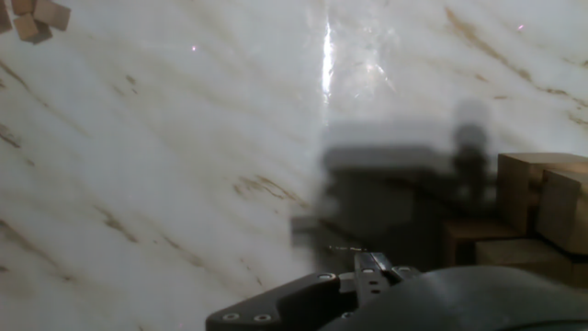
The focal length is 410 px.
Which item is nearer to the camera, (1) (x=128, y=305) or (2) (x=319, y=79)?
(2) (x=319, y=79)

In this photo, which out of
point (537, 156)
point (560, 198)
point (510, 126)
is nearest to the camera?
point (560, 198)

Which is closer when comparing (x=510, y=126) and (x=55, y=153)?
(x=510, y=126)

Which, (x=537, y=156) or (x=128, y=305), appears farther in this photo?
(x=128, y=305)

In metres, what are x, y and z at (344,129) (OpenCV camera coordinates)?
(0.041, -0.035, 0.387)

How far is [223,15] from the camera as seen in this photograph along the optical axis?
38.2 centimetres

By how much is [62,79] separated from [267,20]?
0.208m

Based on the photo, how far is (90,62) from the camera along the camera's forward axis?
40.0 cm

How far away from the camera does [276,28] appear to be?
1.244 ft

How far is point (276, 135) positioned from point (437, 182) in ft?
0.515

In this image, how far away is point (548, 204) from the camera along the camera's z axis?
30.6cm

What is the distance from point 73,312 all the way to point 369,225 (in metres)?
0.324

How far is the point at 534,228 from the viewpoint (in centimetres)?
32.1

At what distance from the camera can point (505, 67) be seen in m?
0.365

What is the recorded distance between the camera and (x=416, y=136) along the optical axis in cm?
38.1

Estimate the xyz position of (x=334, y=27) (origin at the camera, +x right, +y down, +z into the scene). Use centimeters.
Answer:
(3.1, -12.6, 37.4)

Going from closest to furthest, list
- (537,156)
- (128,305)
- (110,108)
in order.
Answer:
(537,156), (110,108), (128,305)

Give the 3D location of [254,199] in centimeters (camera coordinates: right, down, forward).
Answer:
(-4.5, 3.1, 40.5)

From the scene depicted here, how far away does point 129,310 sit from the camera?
435mm

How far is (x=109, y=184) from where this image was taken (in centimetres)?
41.7

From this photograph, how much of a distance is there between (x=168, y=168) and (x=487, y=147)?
0.301 m

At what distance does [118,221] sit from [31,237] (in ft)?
0.322

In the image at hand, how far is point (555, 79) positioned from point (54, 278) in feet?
1.711
